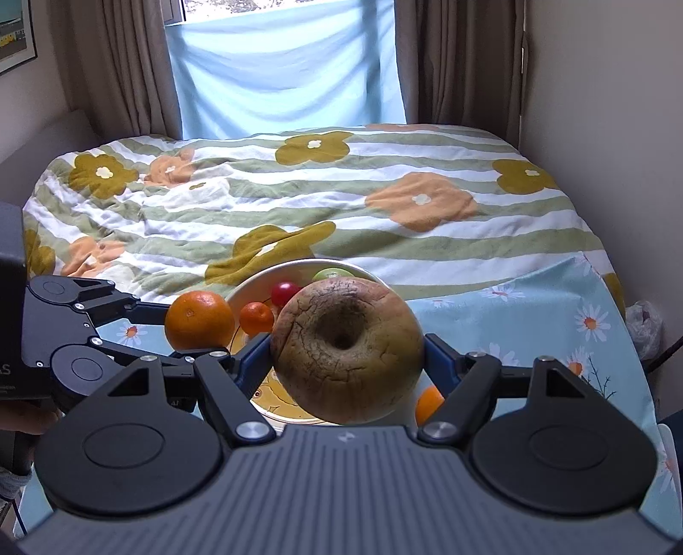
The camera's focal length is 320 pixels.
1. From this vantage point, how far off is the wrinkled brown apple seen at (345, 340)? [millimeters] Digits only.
120
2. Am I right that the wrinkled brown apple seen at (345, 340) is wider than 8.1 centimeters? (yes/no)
No
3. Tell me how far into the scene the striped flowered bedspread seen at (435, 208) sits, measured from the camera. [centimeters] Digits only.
76.2
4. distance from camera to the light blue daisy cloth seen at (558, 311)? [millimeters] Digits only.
315
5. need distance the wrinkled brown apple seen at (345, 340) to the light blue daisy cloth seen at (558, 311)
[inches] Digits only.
12.7
